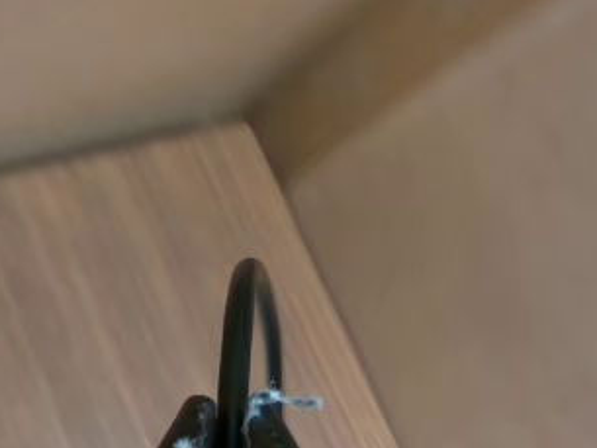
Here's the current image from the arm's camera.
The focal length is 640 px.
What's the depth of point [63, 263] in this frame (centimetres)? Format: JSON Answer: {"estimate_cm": 35.2}
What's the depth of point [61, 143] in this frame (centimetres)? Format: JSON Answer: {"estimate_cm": 36.5}
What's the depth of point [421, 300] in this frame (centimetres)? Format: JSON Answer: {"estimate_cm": 39.7}
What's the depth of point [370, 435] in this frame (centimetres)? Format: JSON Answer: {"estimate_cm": 42.6}
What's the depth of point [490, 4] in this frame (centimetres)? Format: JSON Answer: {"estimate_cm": 31.9}
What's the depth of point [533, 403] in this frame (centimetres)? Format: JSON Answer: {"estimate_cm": 35.9}
